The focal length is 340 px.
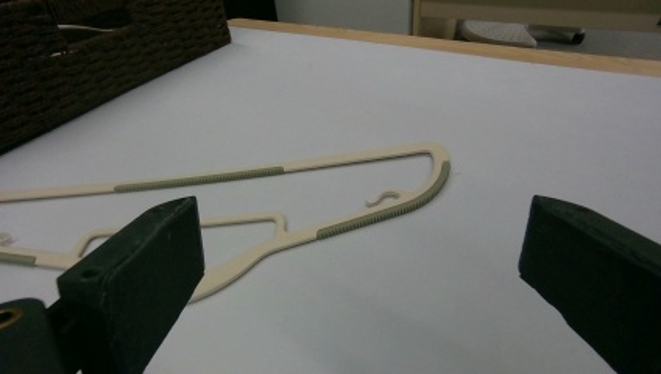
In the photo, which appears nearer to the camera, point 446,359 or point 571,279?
point 571,279

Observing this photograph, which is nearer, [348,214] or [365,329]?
[365,329]

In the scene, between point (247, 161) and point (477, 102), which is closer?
point (247, 161)

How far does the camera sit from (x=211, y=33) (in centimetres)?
51.4

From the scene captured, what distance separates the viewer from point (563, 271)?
3.16 inches

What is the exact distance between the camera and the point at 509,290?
18.5 centimetres

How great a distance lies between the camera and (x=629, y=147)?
25.9 cm

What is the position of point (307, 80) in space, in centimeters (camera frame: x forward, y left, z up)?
(41.1, 2.7, 12.9)

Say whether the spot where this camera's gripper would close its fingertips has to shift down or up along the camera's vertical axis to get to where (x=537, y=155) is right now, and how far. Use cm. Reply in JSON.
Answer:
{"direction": "up", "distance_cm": 3.1}

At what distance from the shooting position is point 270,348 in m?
0.177

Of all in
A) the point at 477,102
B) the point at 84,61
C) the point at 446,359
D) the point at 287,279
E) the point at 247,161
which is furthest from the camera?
the point at 84,61

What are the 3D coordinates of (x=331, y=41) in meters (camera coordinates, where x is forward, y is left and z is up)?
(0.500, -0.002, 0.215)

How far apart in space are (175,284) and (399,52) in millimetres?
432

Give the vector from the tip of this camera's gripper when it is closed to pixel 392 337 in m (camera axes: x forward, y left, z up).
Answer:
(0.061, -0.023, -0.071)

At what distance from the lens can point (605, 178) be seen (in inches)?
9.34

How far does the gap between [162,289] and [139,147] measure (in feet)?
1.029

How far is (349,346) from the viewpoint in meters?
0.172

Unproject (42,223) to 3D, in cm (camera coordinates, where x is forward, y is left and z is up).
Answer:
(26.9, 23.0, -3.0)

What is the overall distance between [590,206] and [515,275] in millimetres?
82

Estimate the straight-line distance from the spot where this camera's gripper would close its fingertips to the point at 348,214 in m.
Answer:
0.127

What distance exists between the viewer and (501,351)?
0.162 meters

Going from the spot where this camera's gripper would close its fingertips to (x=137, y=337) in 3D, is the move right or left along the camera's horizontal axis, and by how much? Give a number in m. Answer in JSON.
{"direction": "left", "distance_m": 0.047}

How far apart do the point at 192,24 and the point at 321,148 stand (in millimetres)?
331

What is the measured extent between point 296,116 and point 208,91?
143mm

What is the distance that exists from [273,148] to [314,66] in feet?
0.591

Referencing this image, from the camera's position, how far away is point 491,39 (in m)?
1.644

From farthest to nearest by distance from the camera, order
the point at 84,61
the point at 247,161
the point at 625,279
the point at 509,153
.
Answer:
the point at 84,61
the point at 247,161
the point at 509,153
the point at 625,279
